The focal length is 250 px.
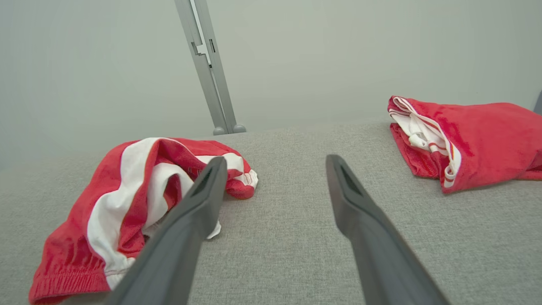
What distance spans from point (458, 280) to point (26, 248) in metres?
0.424

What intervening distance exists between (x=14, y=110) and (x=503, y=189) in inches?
47.90

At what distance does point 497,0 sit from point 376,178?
668 mm

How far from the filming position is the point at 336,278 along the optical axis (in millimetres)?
197

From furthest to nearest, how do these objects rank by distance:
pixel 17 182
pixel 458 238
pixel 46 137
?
pixel 46 137 > pixel 17 182 > pixel 458 238

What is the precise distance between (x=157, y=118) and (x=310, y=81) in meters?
0.491

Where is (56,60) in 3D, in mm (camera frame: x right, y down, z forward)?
(-634, -270, 693)

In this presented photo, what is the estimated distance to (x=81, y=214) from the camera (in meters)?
0.205

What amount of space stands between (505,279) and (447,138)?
13.8 centimetres

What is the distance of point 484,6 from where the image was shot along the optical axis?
589mm

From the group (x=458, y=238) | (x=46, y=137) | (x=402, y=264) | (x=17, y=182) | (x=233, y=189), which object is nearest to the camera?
(x=402, y=264)

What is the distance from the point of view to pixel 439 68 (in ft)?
2.207

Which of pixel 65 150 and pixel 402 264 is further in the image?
pixel 65 150

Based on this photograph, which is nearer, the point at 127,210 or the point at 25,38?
the point at 127,210

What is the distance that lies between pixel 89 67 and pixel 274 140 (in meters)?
0.659

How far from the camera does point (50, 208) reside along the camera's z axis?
1.080 feet

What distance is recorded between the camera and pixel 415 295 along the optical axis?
5.8cm

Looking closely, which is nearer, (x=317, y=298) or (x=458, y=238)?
(x=317, y=298)

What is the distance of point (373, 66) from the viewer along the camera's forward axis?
2.221 feet

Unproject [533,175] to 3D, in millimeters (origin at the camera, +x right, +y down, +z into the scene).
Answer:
(267, 23, 247)

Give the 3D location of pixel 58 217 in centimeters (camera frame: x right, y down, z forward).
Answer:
(-27.3, 8.3, 31.0)

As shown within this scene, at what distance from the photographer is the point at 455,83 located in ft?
2.275

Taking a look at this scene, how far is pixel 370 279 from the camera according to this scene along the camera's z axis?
6.8 centimetres
